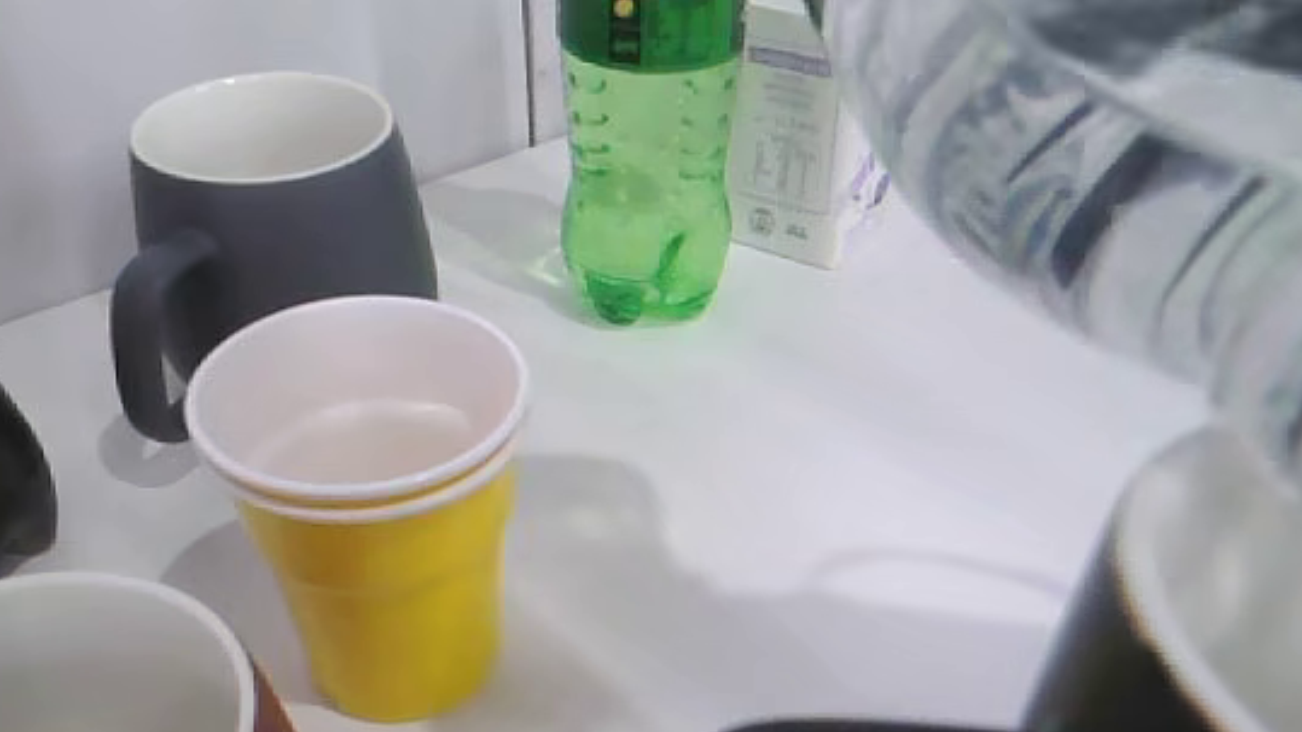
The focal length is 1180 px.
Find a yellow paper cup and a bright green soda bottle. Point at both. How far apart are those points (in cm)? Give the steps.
Yellow paper cup: pixel (368, 508), depth ~ 23.5 cm
Bright green soda bottle: pixel (646, 143), depth ~ 39.9 cm
Gap across the image ~ 13.9 cm
Depth gap = 39.9 - 23.5 = 16.4 cm
Distance = sqrt(gap across the image**2 + depth gap**2) = sqrt(13.9**2 + 16.4**2) = 21.5 cm
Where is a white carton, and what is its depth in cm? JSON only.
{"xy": [791, 134], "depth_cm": 44.2}
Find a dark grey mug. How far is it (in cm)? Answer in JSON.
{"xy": [271, 225], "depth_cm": 34.5}
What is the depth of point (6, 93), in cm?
40.0
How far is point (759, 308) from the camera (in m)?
0.44
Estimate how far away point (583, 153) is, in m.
0.41
